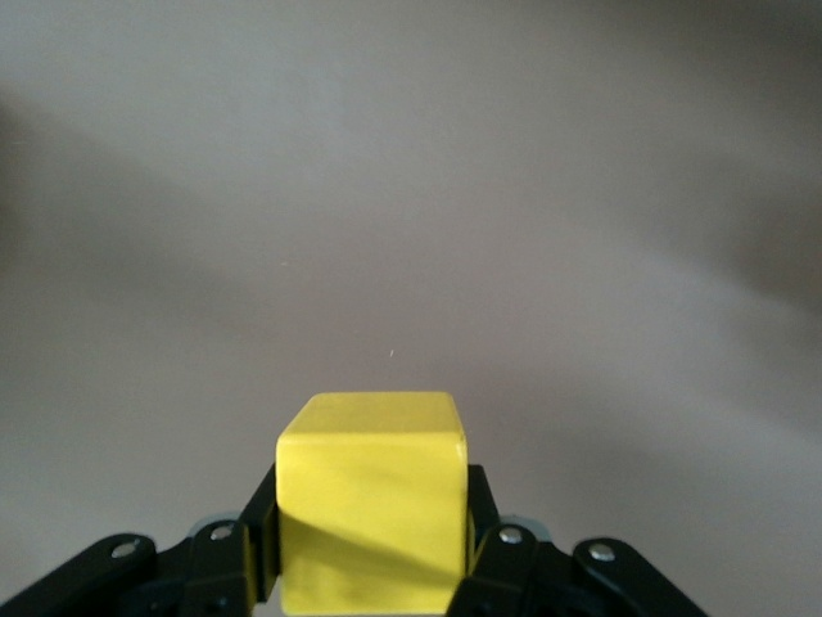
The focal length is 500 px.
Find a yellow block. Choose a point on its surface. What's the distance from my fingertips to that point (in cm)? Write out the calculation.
Where the fingertips would meet: at (381, 491), depth ~ 16.4 cm
Yellow block: at (373, 463), depth ~ 12.7 cm
Forward = object depth - fingertip depth = 12.7 - 16.4 = -3.7 cm
Right of the fingertips ~ 0.0 cm
Down from the fingertips ~ -2.1 cm
Straight-line distance = sqrt(forward**2 + right**2 + down**2) = sqrt((-3.7)**2 + 0.0**2 + (-2.1)**2) = 4.3 cm
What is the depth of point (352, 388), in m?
0.472
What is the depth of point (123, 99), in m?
0.450
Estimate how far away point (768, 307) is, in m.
0.429
